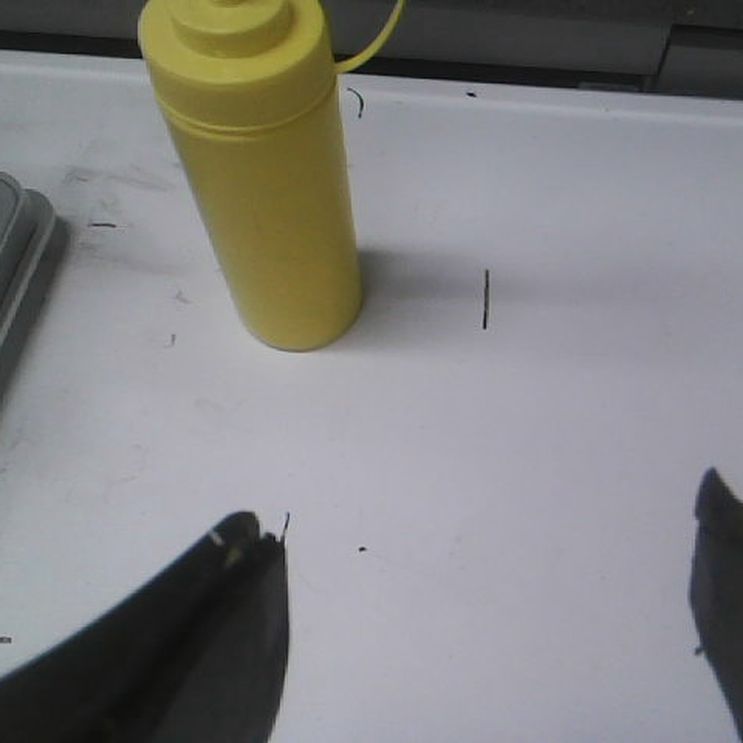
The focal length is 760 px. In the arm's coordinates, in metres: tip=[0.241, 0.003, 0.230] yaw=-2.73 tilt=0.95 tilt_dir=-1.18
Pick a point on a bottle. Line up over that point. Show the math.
Bottle: pixel (242, 70)
Going straight down, the gripper lands: below the image
Gap right in the image ~ -0.072 m
Gap up in the image ~ 0.168 m
Image right, in the arm's axes = (cos(yaw), sin(yaw)) = (cos(-2.73), sin(-2.73)) = (-0.916, -0.400)
Image up, in the arm's axes = (-sin(yaw), cos(yaw)) = (0.400, -0.916)
Move = gap right * image right + gap up * image up = -0.072 * (-0.916, -0.400) + 0.168 * (0.400, -0.916) = (0.133, -0.125) m
Goal = tip + move = (0.241, 0.003) + (0.133, -0.125) = (0.374, -0.122) m
Distance to move = sqrt(0.133**2 + (-0.125)**2) = 0.183 m
Already lined up (within 0.02 m)? 0.183 >= 0.02, so no
